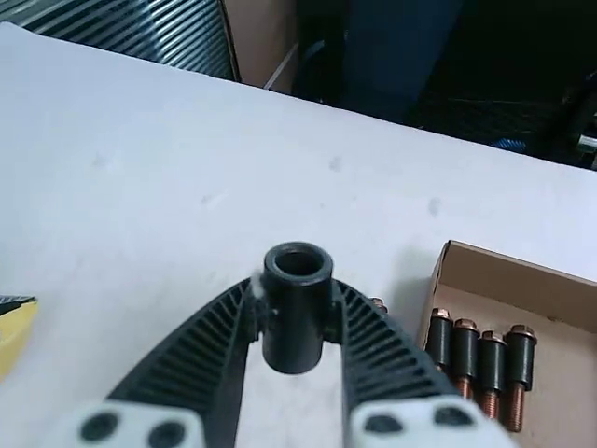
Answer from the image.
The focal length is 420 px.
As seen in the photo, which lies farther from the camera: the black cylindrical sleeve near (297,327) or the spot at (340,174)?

spot at (340,174)

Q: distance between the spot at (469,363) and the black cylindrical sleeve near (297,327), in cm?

21.5

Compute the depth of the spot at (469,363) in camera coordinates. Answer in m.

0.291

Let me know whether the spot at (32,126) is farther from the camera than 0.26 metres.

Yes.

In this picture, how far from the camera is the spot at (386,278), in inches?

14.1

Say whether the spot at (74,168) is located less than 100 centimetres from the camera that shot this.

Yes.

